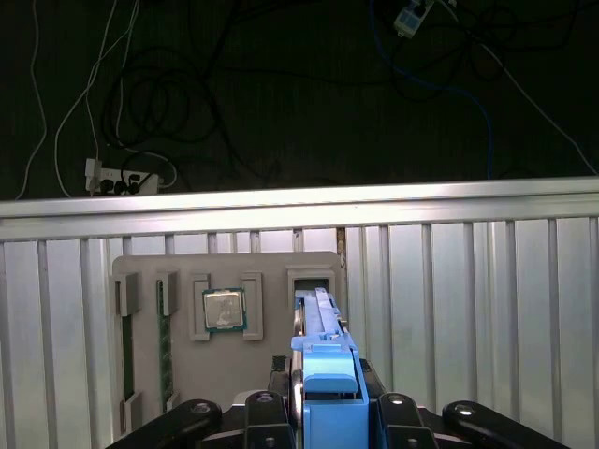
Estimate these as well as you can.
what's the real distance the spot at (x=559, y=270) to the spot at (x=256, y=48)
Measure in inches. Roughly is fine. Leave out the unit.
43
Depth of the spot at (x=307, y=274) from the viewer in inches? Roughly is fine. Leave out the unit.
12
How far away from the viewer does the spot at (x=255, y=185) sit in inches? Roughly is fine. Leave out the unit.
46
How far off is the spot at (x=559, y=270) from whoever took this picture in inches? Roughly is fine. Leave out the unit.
14
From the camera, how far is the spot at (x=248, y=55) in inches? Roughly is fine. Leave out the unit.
46
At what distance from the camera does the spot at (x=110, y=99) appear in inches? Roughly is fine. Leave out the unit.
46
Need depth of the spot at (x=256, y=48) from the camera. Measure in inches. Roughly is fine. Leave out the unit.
46
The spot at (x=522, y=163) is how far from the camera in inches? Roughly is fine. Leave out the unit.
47
